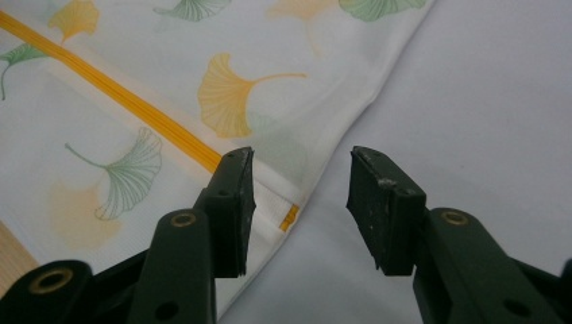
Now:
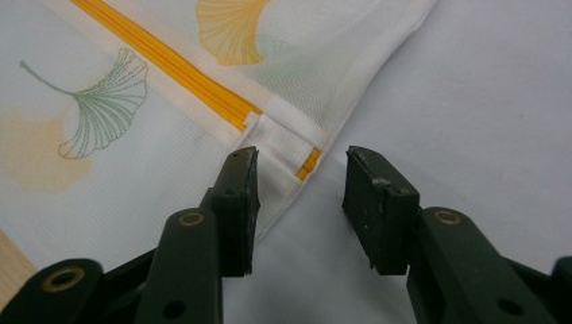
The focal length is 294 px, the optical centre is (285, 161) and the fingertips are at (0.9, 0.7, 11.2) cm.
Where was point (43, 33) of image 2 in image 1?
[82, 119]
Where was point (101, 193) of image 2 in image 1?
[129, 247]
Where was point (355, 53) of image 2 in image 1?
[324, 123]
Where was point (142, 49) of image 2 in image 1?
[157, 127]
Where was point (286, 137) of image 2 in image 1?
[270, 196]
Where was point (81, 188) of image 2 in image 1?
[113, 244]
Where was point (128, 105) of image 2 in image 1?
[148, 174]
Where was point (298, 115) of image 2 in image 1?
[279, 177]
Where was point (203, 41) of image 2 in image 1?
[204, 119]
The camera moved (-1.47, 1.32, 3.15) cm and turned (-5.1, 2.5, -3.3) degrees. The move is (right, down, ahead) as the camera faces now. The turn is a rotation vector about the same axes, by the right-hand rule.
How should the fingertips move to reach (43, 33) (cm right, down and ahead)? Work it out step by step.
Match in image 1: (82, 119)
Lens distortion: small
Corrected for the turn = (82, 119) rotated by (5.1, -2.5, 3.3) degrees = (62, 77)
Shift in y = 77 − 33 = 44 px
Pixels from centre = 77 − 161 = -84 px
Depth = (focal length × move down − pixels from centre × move ahead) ÷ shift = (294 × 1.32 − (-84) × 3.15) ÷ 44 = (388.08 − (-264.6)) ÷ 44 = 652.68 ÷ 44 = 14.8 cm
Right of the camera = (x − centre x) × depth ÷ focal length = (43 − 285) × 14.8 ÷ 294 = -12.2 cm
Down from the camera = (y − centre y) × depth ÷ focal length = (33 − 161) × 14.8 ÷ 294 = -6.4 cm
Offset = (right, down, depth) − fingertips = (-12.2, -6.4, 14.8) − (0.9, 0.7, 11.2) = (-13.1, -7.1, 3.6) cm
Would the fingertips close on that exact spot? no
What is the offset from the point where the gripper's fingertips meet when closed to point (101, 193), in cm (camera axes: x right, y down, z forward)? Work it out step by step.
Match in image 1: (129, 247)
Lens distortion: small
Corrected for the turn = (129, 247) rotated by (5.1, -2.5, 3.3) degrees = (112, 212)
Shift in y = 212 − 193 = 19 px
Pixels from centre = 212 − 161 = 51 px
Depth = (focal length × move down − pixels from centre × move ahead) ÷ shift = (294 × 1.32 − 51 × 3.15) ÷ 19 = (388.08 − 160.65) ÷ 19 = 227.43 ÷ 19 = 12.0 cm
Right of the camera = (x − centre x) × depth ÷ focal length = (101 − 285) × 12.0 ÷ 294 = -7.5 cm
Down from the camera = (y − centre y) × depth ÷ focal length = (193 − 161) × 12.0 ÷ 294 = 1.3 cm
Offset = (right, down, depth) − fingertips = (-7.5, 1.3, 12.0) − (0.9, 0.7, 11.2) = (-8.4, 0.6, 0.8) cm
Would the fingertips close on that exact spot? no
